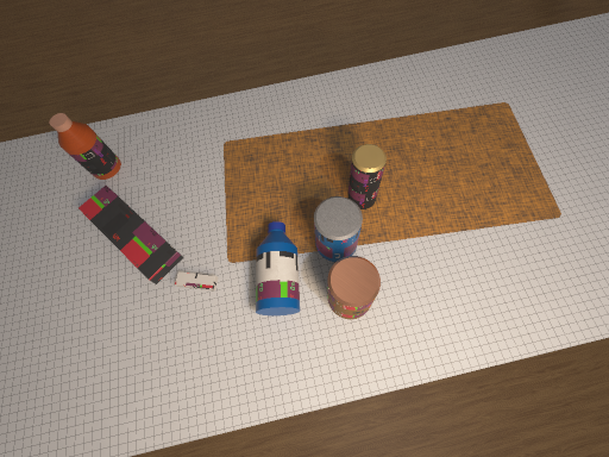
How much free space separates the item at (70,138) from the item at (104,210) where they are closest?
approximately 39 mm

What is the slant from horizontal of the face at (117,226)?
approximately 0 deg

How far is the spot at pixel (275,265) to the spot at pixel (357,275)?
approximately 132 mm

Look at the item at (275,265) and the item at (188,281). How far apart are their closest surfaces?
approximately 76 mm

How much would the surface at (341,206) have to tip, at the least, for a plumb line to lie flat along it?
approximately 90 deg

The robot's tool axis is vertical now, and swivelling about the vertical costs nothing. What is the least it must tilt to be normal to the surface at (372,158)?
approximately 0 deg

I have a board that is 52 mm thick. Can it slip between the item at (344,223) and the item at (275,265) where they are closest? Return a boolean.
false

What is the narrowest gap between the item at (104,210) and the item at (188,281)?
approximately 20 mm

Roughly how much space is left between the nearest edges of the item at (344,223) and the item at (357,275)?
approximately 26 mm

